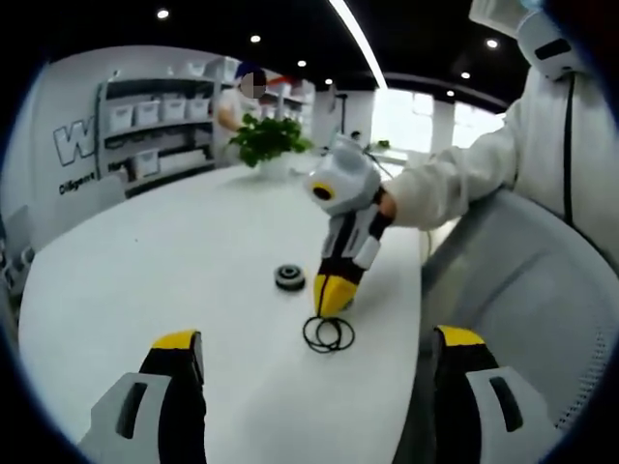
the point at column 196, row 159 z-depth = 2229 mm
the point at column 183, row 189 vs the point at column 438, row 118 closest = The point at column 183, row 189
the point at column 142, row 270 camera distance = 275 mm
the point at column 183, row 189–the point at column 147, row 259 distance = 596 mm
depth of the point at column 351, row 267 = 207 mm
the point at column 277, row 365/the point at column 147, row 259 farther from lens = The point at column 147, row 259
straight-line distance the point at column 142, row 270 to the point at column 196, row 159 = 2550 mm
